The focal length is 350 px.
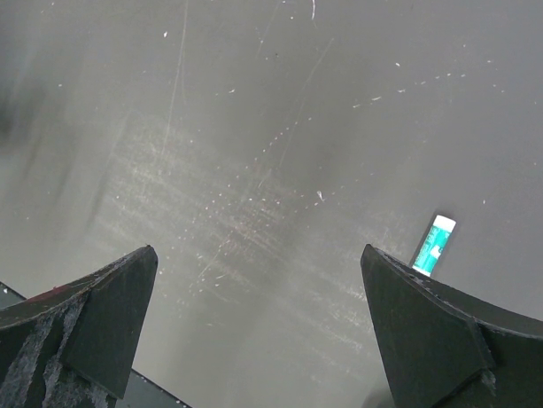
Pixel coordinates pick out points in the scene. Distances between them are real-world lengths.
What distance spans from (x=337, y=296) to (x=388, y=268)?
290 mm

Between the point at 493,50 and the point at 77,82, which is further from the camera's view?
the point at 77,82

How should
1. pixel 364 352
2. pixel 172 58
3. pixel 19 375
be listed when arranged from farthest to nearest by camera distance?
1. pixel 172 58
2. pixel 364 352
3. pixel 19 375

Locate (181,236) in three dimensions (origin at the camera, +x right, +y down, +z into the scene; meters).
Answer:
(-0.112, 0.040, 0.428)

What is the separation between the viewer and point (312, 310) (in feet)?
1.317

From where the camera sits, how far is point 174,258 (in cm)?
43.0

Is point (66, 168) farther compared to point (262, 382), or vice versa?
point (66, 168)

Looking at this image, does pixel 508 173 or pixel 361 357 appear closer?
pixel 508 173

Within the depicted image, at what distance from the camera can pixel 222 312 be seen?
1.381ft

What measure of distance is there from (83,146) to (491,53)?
0.489 meters

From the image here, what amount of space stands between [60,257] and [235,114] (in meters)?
0.303

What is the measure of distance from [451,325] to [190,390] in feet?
1.422

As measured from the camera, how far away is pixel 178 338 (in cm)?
43.3

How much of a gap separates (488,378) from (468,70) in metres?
0.383

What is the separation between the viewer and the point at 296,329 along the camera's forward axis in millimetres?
405

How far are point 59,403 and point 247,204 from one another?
1.107ft

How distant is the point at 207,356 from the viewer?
0.426 metres

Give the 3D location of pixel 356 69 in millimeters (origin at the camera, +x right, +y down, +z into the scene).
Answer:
(94, -149, 386)

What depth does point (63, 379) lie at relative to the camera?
80 millimetres

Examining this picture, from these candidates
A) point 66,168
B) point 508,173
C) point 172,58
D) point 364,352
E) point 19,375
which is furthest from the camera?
point 66,168

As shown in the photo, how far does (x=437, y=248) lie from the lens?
1.177 feet

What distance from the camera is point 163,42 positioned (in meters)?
0.425

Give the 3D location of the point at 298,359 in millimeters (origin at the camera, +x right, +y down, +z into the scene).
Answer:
(32, 183, 406)
